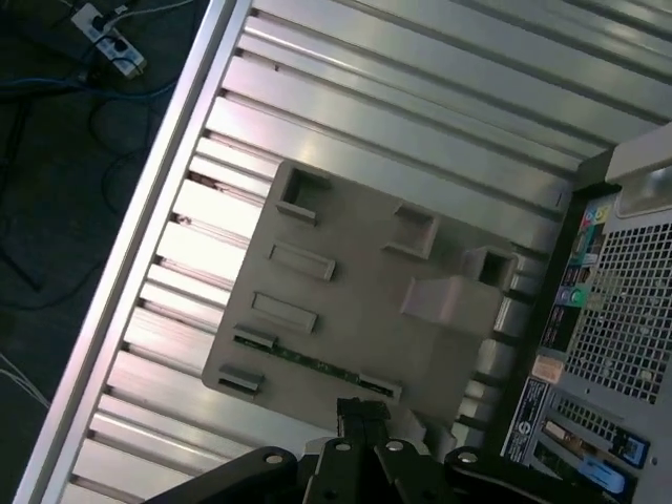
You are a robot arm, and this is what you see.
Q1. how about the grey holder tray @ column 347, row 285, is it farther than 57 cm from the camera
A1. No.

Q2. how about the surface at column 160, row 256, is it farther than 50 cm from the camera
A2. No.

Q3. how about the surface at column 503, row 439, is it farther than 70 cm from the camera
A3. No.

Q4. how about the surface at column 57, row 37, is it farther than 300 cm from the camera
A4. No.

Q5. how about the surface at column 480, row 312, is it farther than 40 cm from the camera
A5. No.

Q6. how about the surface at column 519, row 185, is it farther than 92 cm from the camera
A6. No.

